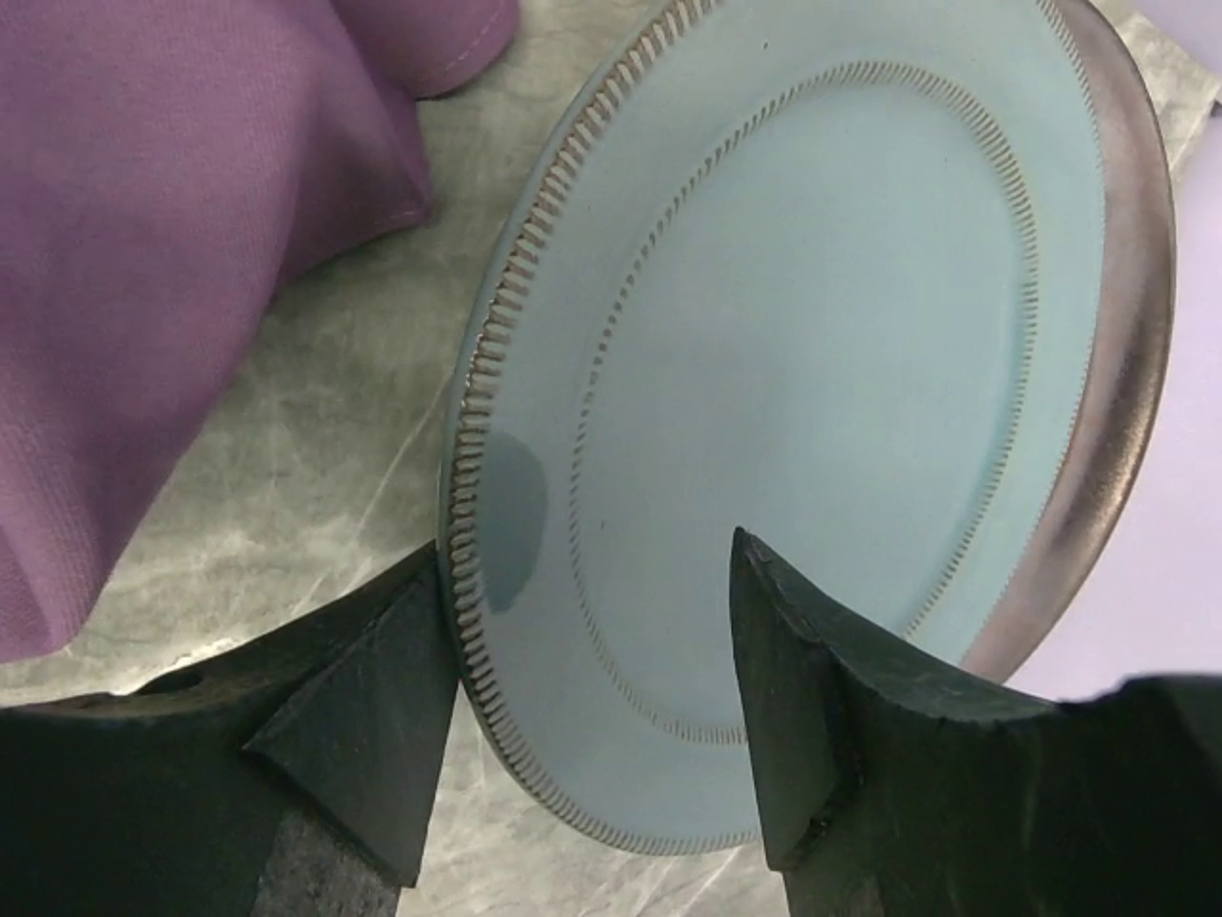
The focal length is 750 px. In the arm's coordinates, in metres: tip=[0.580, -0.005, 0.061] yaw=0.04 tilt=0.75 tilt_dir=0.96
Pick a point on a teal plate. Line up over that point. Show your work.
Teal plate: pixel (802, 344)
Where the gripper would land: (594, 544)
Offset right in the picture ≈ 0.065 m
Offset up in the picture ≈ 0.032 m
Picture right, in the arm's axes = (cos(yaw), sin(yaw)) = (cos(0.04), sin(0.04)) = (0.999, 0.040)
Picture up, in the arm's axes = (-sin(yaw), cos(yaw)) = (-0.040, 0.999)
Move = offset right × picture right + offset up × picture up = 0.065 × (0.999, 0.040) + 0.032 × (-0.040, 0.999) = (0.064, 0.035) m
Target = tip + move = (0.580, -0.005) + (0.064, 0.035) = (0.644, 0.030) m
Distance to move = √(0.064² + 0.035²) = 0.073 m
Lined up already (within 0.02 m)? 0.073 ≥ 0.02, so no
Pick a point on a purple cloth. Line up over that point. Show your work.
Purple cloth: pixel (172, 249)
Where the gripper would land: (594, 544)
Offset right in the picture ≈ -0.064 m
Offset up in the picture ≈ 0.060 m
Picture right, in the arm's axes = (cos(yaw), sin(yaw)) = (cos(0.04), sin(0.04)) = (0.999, 0.040)
Picture up, in the arm's axes = (-sin(yaw), cos(yaw)) = (-0.040, 0.999)
Move = offset right × picture right + offset up × picture up = -0.064 × (0.999, 0.040) + 0.060 × (-0.040, 0.999) = (-0.066, 0.057) m
Target = tip + move = (0.580, -0.005) + (-0.066, 0.057) = (0.514, 0.052) m
Distance to move = √((-0.066)² + 0.057²) = 0.087 m
Lined up already (within 0.02 m)? 0.087 ≥ 0.02, so no
